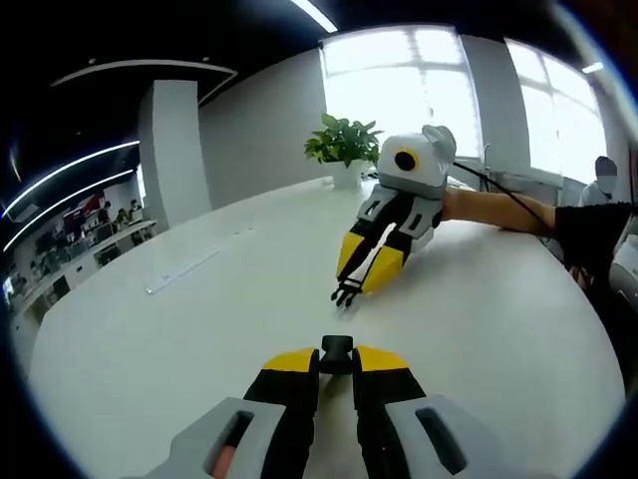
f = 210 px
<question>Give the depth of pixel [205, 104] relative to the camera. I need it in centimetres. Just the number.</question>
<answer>225.5</answer>
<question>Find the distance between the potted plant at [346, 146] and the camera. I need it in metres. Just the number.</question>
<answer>0.818</answer>
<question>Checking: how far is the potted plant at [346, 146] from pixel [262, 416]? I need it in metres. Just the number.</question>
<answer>0.921</answer>
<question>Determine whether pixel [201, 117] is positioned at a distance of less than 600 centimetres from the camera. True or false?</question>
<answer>true</answer>
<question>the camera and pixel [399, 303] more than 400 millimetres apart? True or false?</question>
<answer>false</answer>
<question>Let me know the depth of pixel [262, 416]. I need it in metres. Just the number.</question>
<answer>0.050</answer>
